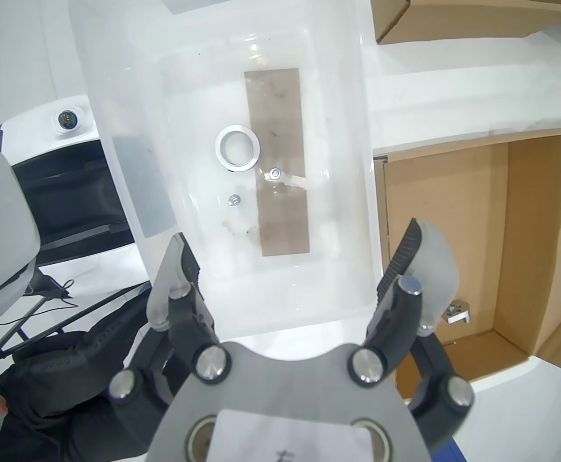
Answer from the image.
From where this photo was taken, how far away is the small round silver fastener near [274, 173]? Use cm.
24.9 centimetres
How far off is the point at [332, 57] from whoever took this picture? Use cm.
21.5 centimetres
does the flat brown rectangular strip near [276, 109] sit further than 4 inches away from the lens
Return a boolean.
True
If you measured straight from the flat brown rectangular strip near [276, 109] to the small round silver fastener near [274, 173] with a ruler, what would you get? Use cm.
7.1 centimetres
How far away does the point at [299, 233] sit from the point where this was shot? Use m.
0.273 metres
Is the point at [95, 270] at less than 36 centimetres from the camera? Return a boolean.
False
